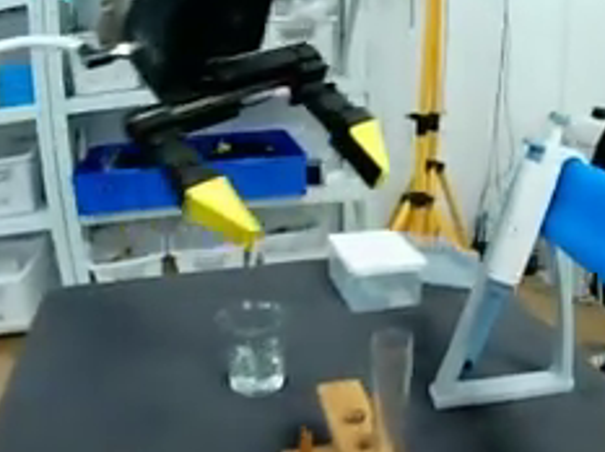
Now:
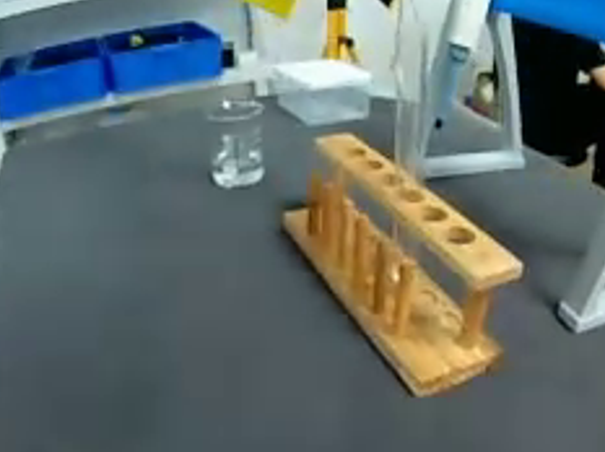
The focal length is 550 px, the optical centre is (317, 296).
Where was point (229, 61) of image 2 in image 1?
[316, 178]
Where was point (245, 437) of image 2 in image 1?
out of view
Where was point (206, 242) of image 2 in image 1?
out of view
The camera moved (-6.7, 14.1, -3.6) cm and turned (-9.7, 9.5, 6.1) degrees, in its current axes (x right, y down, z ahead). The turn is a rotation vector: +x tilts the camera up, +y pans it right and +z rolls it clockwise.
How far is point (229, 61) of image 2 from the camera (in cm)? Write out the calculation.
Same point in image 1: (316, 178)
Lens distortion: too large to triangulate
Depth ≈ 200.3 cm
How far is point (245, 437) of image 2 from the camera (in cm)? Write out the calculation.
Same point in image 1: out of view, so can't triangulate
Depth ≈ 31.9 cm
